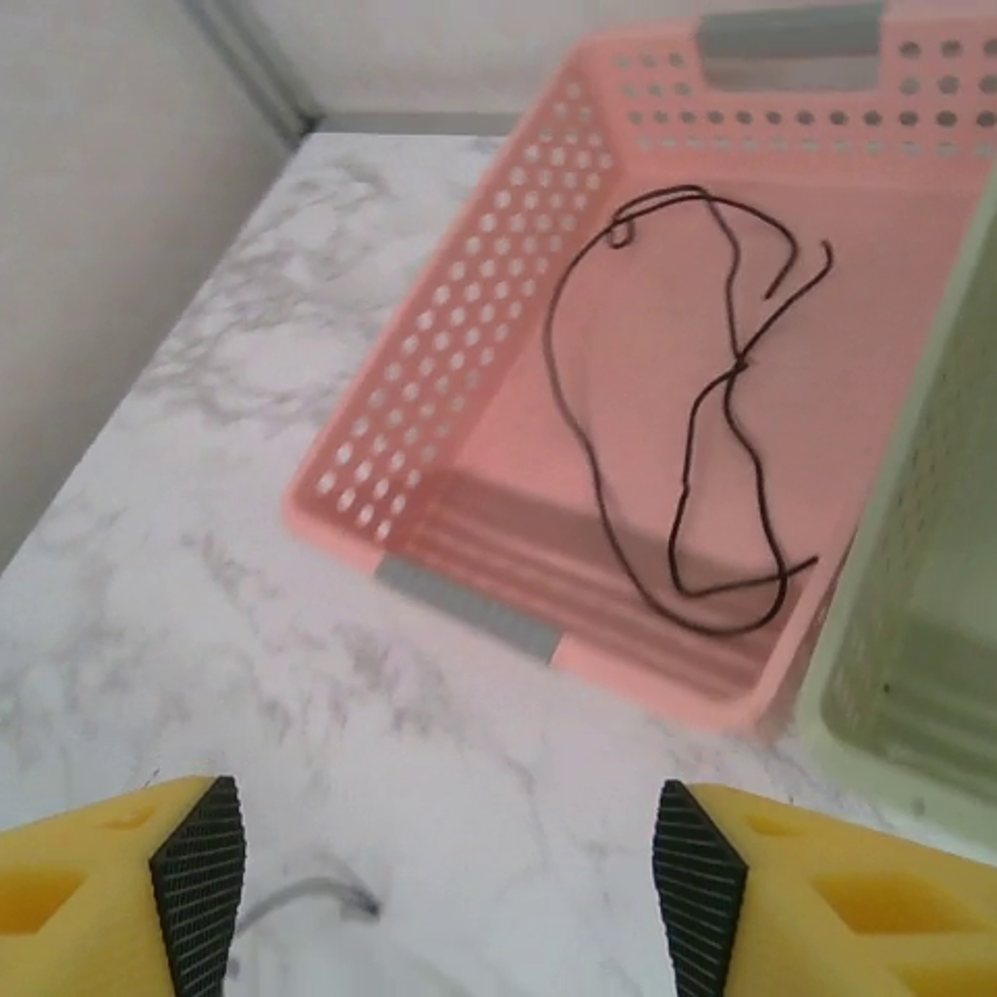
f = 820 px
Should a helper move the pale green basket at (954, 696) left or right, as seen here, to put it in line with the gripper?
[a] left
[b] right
[a]
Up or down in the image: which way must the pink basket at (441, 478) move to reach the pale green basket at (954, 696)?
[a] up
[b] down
[b]
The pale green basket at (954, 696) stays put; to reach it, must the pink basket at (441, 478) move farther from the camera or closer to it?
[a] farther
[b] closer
[b]
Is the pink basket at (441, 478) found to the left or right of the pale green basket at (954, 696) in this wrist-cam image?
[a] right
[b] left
[b]
